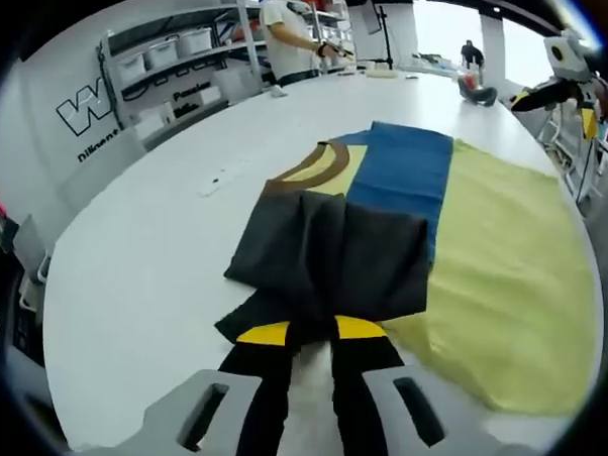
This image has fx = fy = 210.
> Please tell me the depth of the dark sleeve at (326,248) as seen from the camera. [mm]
138
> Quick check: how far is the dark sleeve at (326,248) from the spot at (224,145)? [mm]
378
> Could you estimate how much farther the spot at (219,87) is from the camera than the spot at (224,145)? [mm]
1204
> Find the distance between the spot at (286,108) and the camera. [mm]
560
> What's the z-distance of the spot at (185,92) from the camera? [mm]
1871
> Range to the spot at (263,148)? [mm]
347
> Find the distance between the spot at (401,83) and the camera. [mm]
738
